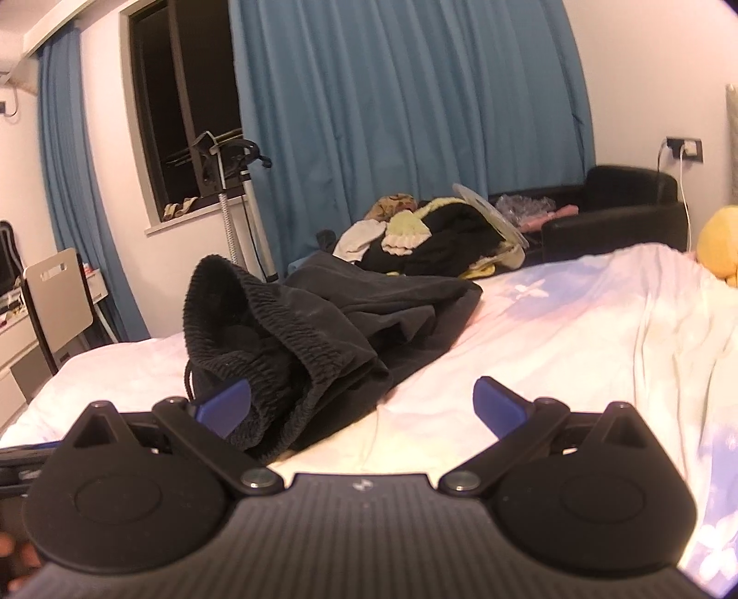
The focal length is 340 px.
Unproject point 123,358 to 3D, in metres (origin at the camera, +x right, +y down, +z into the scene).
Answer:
(-0.483, 0.118, 0.564)

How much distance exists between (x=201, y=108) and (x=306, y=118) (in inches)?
24.69

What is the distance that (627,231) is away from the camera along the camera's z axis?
84.0 centimetres

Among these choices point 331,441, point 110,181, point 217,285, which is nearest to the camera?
point 331,441

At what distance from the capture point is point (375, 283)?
0.491m

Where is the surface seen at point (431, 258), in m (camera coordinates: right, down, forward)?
(0.209, -0.128, 1.045)

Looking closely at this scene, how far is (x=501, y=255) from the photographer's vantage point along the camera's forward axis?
110.6cm

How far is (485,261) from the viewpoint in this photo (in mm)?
1097

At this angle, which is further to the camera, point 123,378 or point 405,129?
point 405,129

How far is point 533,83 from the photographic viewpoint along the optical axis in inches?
50.61

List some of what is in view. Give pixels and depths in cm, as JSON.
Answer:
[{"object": "bed", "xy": [577, 323], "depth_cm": 42.5}]

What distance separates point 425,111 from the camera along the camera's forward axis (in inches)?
53.70

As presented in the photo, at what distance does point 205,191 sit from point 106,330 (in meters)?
0.980

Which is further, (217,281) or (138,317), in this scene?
(138,317)

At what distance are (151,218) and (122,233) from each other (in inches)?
8.98

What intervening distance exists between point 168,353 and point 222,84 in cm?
150.5

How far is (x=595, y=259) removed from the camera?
57.8 cm

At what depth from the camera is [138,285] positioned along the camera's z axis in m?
1.703
